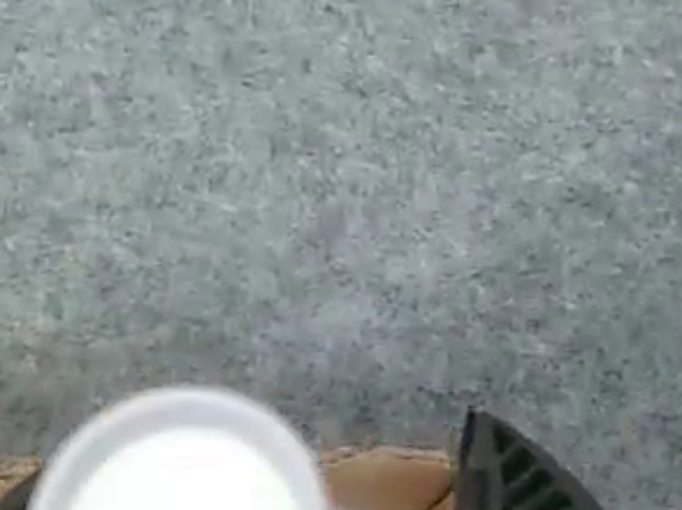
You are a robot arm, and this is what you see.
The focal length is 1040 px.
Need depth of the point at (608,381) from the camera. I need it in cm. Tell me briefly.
Around 28.2 centimetres.
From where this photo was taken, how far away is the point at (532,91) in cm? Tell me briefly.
It's 32.2 centimetres away.
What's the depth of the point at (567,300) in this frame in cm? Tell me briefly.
29.2 centimetres from the camera.
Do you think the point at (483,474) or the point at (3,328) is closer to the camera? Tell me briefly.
The point at (483,474) is nearer the lens.
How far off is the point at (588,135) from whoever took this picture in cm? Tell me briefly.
Approximately 31.4 centimetres.
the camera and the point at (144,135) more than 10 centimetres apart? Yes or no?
Yes.
